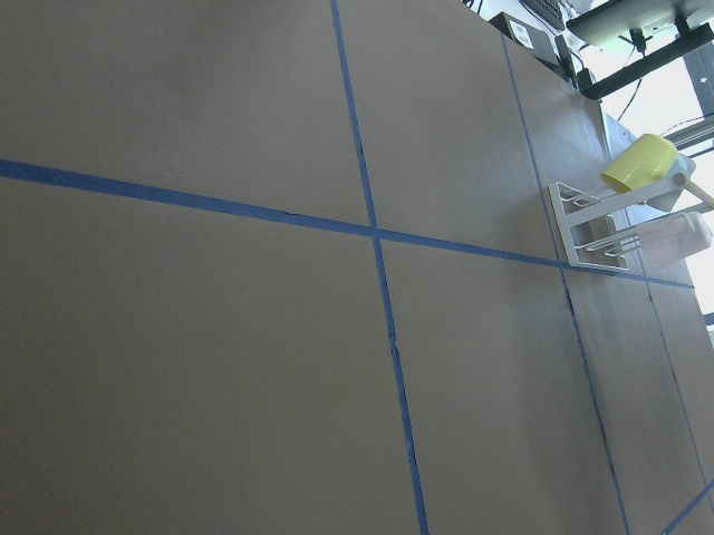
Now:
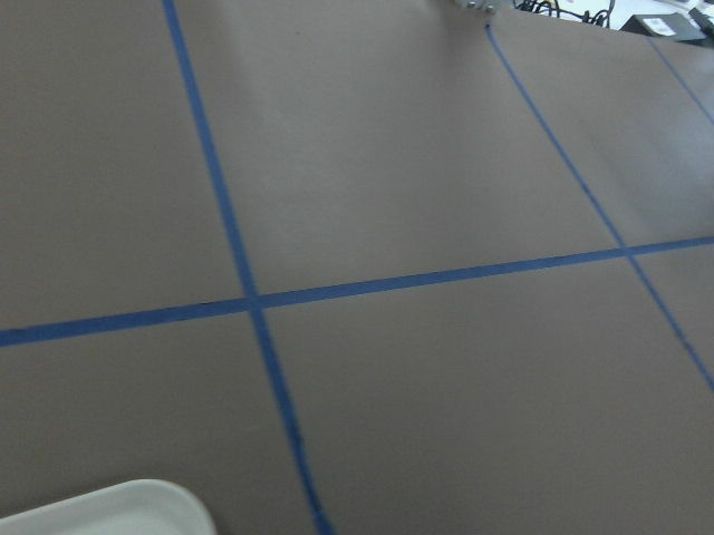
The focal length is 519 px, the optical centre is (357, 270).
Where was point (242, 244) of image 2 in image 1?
out of view
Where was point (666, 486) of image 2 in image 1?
[298, 502]
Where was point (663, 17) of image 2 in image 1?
[529, 28]
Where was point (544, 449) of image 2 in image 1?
[144, 438]
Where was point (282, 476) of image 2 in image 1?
out of view
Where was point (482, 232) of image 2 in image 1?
[192, 149]
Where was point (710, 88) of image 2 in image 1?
[538, 108]
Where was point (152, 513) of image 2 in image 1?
out of view
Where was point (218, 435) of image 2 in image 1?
out of view
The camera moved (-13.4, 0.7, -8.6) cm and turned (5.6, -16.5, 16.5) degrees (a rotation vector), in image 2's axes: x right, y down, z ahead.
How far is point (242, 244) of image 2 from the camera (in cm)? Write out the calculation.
Same point in image 1: out of view, so can't triangulate
Depth by eye ≈ 36.5 cm
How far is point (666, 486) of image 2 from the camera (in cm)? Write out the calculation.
Same point in image 1: (298, 502)
Lens distortion: small
Corrected for the turn = (298, 502) rotated by (-5.6, 16.5, -16.5) degrees = (530, 559)
Disparity in x = 530 - 666 = -136 px
Pixels from centre = 530 - 357 = 173 px
Depth = (focal length × move right - pixels from centre × move ahead) / disparity = (519 × (-13.4) - 173 × (-8.6)) / (-136) = (-6954.6 - (-1487.8)) / (-136) = -5466.8 / (-136) = 40.2 cm
